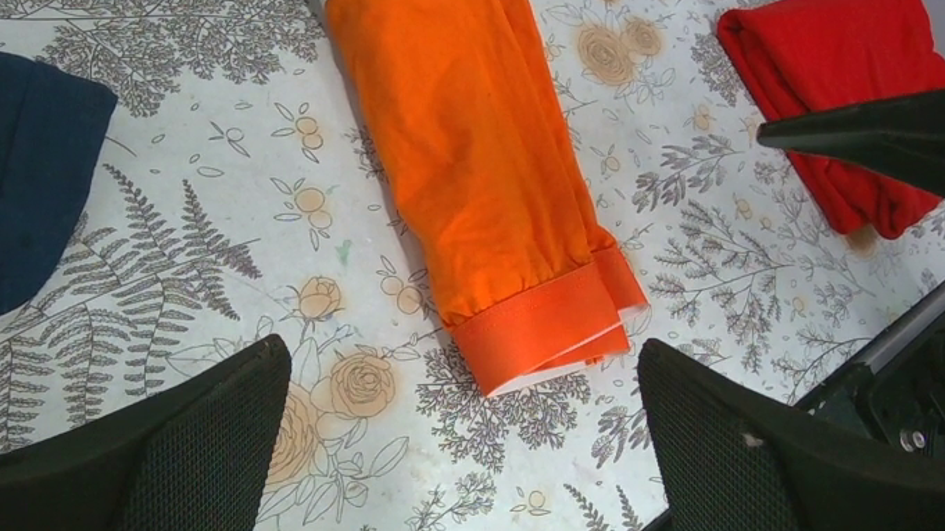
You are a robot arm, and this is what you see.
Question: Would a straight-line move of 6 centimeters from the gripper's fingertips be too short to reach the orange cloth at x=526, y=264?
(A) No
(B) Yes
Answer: (B) Yes

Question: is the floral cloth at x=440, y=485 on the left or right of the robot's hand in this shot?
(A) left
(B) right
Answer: (A) left

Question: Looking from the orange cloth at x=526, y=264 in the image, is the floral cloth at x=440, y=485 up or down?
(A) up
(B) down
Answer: (B) down

